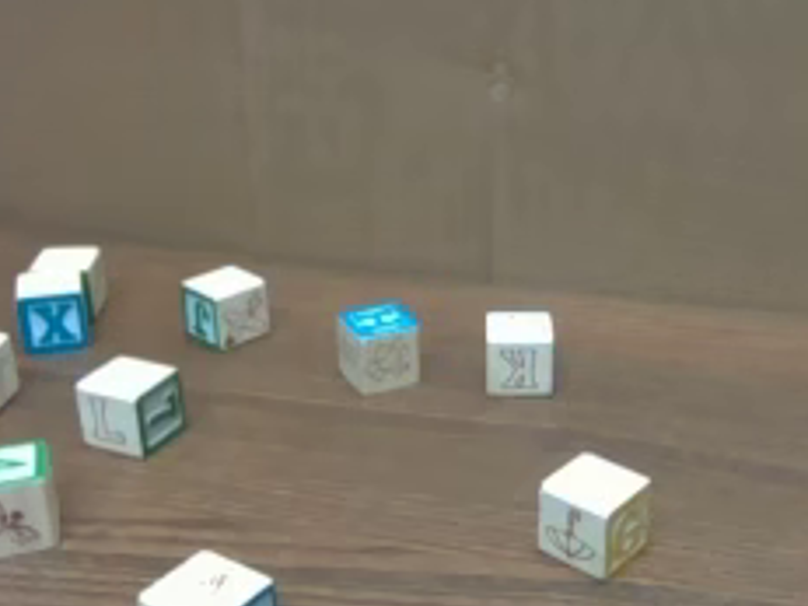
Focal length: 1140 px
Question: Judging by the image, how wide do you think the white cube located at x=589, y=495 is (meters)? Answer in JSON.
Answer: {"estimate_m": 0.039}

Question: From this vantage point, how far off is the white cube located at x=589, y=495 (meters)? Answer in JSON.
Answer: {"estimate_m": 0.405}

